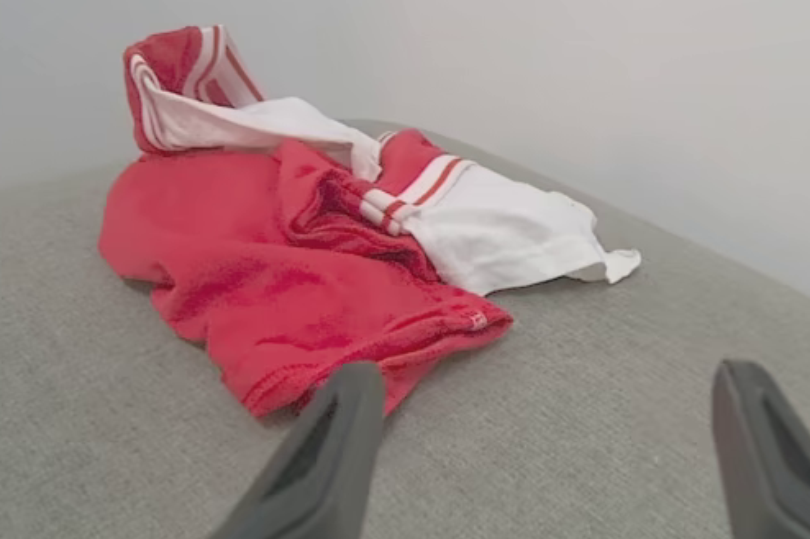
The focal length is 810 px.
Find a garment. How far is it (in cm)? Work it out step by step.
Position in the image: (297, 289)
Endpoints: (214, 362), (361, 199)
Size in the image = sqrt((361 - 214)^2 + (362 - 199)^2) = 219 px
Real size ≈ 9.0 cm
Distance from the camera = focal length * real size / size in the image = 810 * 9.0 / 219 = 33.3 cm
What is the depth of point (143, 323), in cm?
34.9
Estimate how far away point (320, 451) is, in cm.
9.4
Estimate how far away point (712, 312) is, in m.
0.390
